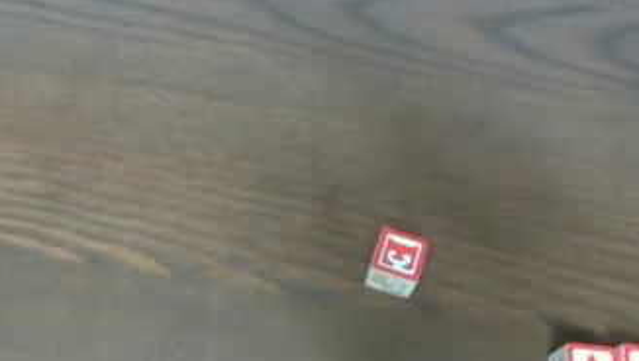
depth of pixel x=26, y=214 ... 0.422 m
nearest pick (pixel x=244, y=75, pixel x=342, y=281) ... Pixel x=342, y=281
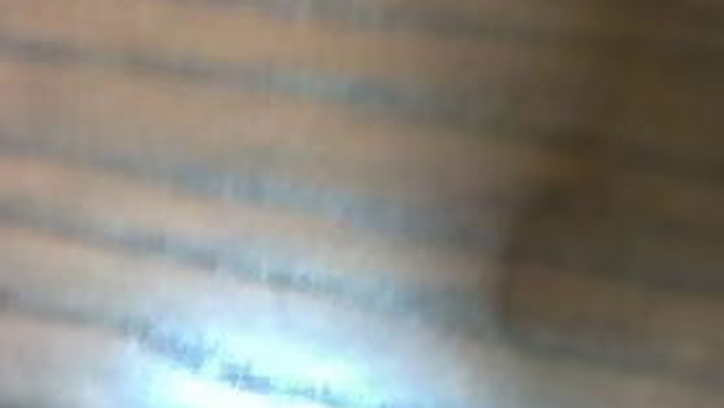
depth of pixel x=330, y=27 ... 0.131 m
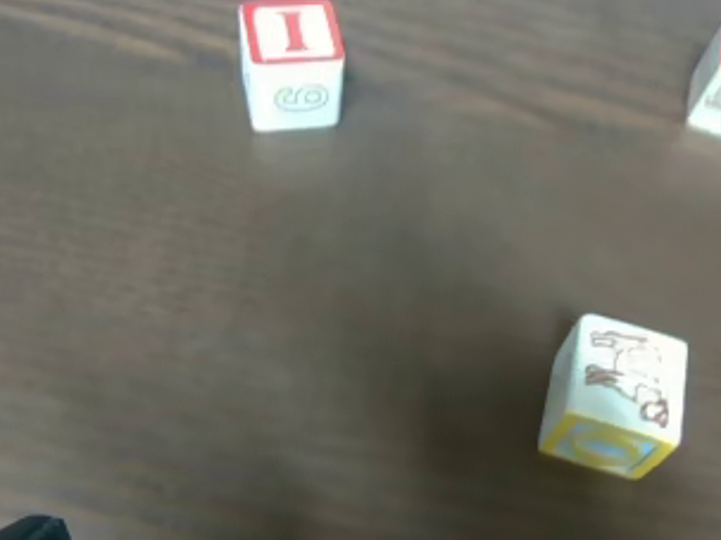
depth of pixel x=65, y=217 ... 0.241 m
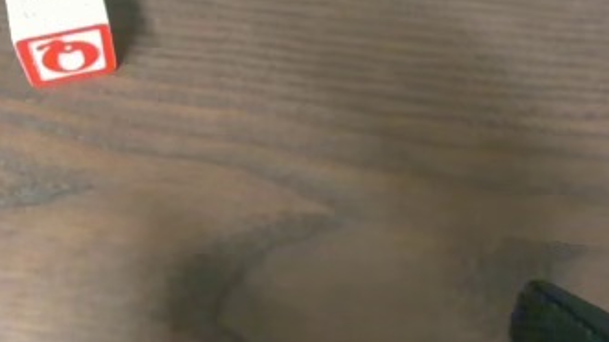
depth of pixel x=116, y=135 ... 0.191 m
